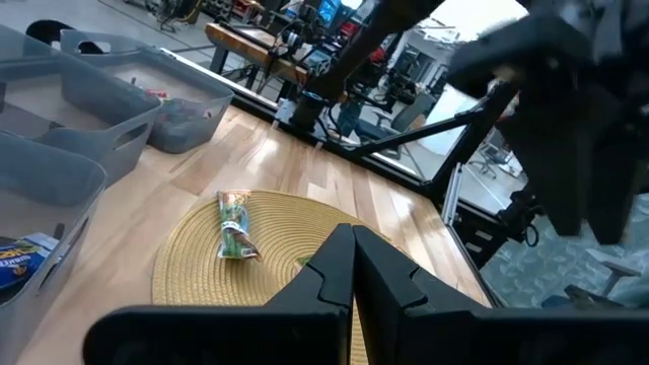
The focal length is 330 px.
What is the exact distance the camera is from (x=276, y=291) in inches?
12.04

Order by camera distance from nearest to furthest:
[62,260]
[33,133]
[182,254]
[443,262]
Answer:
[62,260], [182,254], [33,133], [443,262]

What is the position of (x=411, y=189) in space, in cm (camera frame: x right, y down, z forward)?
(19.3, 0.8, 75.9)

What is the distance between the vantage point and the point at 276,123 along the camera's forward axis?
682mm

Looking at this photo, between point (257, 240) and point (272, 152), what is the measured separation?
24.6 centimetres

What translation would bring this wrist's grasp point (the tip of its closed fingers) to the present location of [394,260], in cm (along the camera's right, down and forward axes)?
(0.6, -0.2, -3.3)

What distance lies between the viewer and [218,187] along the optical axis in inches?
16.01

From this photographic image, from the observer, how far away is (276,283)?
1.034 feet

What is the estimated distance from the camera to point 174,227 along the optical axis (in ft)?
1.032

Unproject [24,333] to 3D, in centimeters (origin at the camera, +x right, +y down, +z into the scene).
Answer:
(-16.8, 8.2, 18.1)

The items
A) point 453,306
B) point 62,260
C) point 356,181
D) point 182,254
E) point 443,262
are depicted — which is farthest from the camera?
point 356,181

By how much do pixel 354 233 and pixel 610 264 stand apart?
5.759 feet

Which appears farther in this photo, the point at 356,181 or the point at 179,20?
the point at 179,20

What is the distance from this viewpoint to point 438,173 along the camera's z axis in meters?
0.749

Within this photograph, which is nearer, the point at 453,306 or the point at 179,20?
the point at 453,306

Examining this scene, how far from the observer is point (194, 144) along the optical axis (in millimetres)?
452

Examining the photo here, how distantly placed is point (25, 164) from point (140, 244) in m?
0.104

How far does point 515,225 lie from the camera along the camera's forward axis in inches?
31.05

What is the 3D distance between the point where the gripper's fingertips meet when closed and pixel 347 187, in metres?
0.492

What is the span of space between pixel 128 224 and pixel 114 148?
69 millimetres

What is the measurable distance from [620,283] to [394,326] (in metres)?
1.732

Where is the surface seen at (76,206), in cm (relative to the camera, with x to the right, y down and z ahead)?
(-20.3, 1.7, 26.2)

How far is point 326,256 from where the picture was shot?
79mm

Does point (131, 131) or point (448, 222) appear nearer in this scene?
point (131, 131)

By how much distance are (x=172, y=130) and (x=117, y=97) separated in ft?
0.230

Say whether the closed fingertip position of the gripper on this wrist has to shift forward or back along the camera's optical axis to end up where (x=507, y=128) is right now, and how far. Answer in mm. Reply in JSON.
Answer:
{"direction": "forward", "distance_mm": 86}

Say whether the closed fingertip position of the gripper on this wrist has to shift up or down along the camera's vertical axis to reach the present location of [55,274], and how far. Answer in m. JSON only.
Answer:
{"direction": "down", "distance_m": 0.035}
